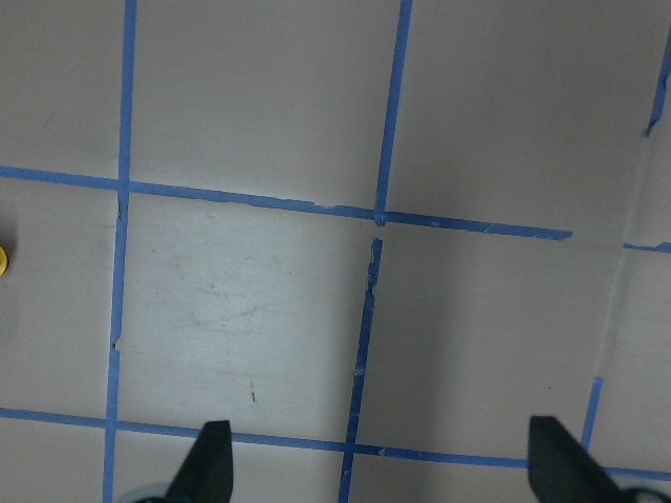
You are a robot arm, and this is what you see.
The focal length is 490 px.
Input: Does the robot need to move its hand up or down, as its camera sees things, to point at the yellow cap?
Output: up
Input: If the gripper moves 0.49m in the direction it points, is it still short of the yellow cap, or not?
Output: no
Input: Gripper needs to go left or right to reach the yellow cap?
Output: left
